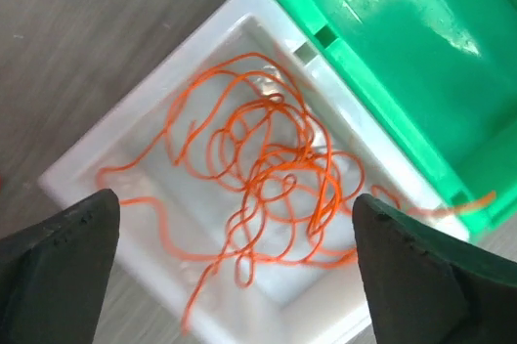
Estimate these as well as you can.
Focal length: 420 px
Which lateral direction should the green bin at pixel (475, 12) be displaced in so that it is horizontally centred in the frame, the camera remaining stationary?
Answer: left
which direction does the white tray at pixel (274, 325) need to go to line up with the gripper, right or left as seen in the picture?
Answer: left
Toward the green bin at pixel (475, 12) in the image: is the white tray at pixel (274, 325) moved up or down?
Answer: up
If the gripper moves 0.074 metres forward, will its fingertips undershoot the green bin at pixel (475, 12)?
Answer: yep
